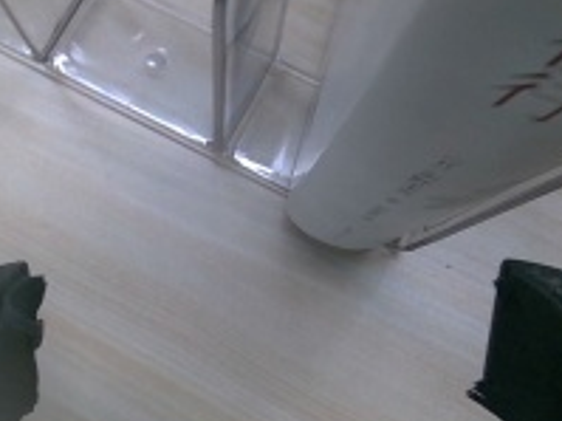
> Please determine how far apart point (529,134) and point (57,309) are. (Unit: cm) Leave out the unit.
18
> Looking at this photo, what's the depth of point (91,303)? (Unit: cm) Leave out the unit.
23
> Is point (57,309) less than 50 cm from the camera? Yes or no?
yes
